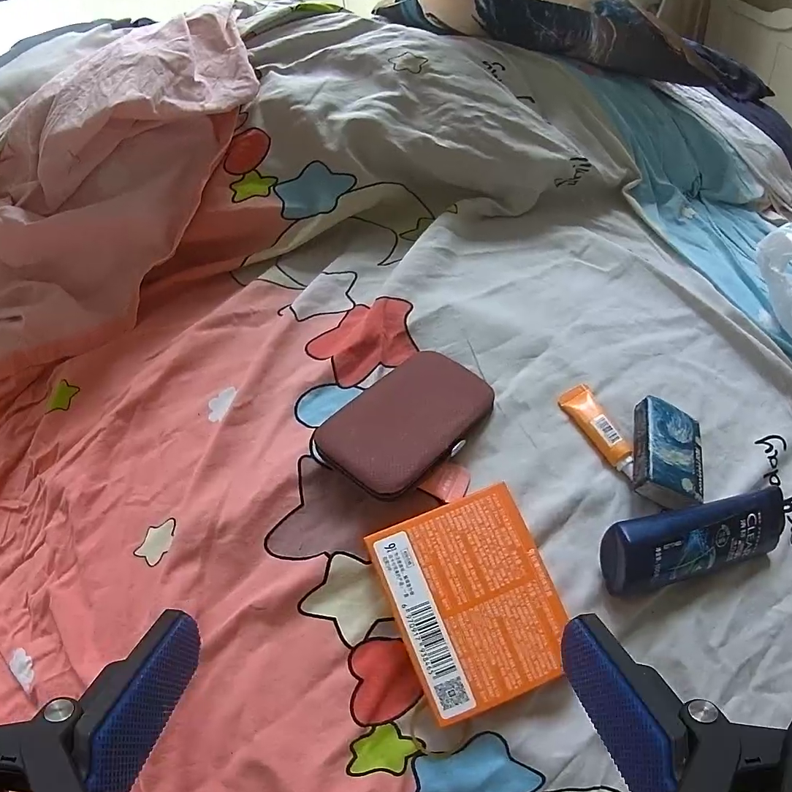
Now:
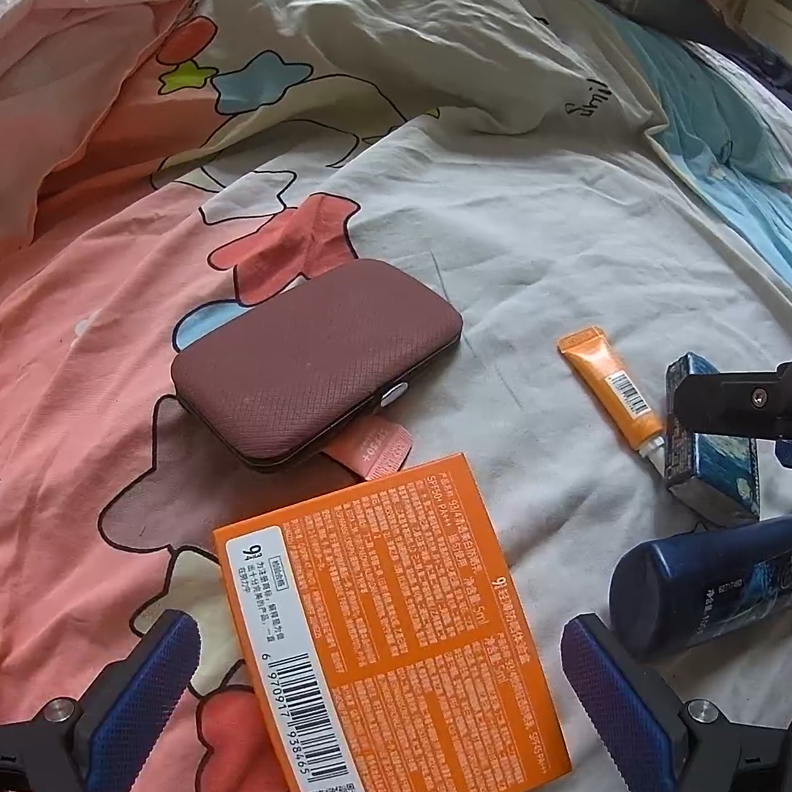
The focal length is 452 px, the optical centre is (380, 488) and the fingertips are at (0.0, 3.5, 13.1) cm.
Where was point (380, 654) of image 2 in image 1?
[469, 597]
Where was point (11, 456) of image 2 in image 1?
[184, 501]
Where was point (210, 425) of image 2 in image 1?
[349, 475]
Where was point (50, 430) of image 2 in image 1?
[215, 482]
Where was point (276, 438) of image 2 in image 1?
[395, 481]
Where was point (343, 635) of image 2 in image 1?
[447, 588]
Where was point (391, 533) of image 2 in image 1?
[468, 530]
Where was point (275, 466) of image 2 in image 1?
[395, 497]
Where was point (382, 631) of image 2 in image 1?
[469, 584]
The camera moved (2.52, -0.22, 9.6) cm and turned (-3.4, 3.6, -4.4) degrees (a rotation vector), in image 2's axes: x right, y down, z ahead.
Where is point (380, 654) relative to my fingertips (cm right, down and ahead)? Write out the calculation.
In image 1: (469, 597)
Lens distortion: small
Corrected for the turn = (469, 597) rotated by (3.4, -3.6, 4.4) degrees = (432, 573)
Shift in y = 573 - 654 = -81 px
Pixels from centre = 573 - 488 = 85 px
Depth = (focal length * move down - pixels from centre * move ahead) / shift = (452 * (-0.22) - 85 * 9.6) / (-81) = (-99.44 - 816) / (-81) = -915.44 / (-81) = 11.3 cm
Right of the camera = (x - centre x) * depth / focal length = (380 - 380) * 11.3 / 452 = 0.0 cm
Down from the camera = (y - centre y) * depth / focal length = (654 - 488) * 11.3 / 452 = 4.2 cm
Offset = (right, down, depth) - fingertips = (0.0, 4.2, 11.3) - (0.0, 3.5, 13.1) = (0.0, 0.7, -1.8) cm
Between the fingers? yes
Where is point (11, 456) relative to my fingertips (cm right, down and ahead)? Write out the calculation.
In image 1: (184, 501)
Lens distortion: too large to triangulate
Depth ~ 14.1 cm
Right of the camera ~ -15.4 cm
Down from the camera ~ -1.4 cm
Offset = (right, down, depth) - fingertips = (-15.4, -1.4, 14.1) - (0.0, 3.5, 13.1) = (-15.4, -4.9, 1.0) cm
Between the fingers? no
